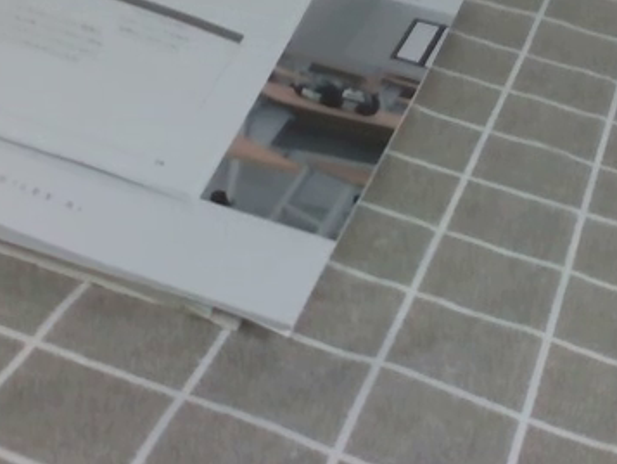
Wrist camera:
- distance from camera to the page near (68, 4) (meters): 0.43
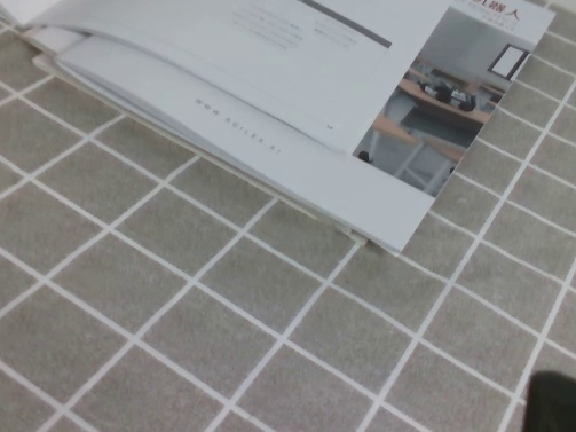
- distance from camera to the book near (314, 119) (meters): 0.38
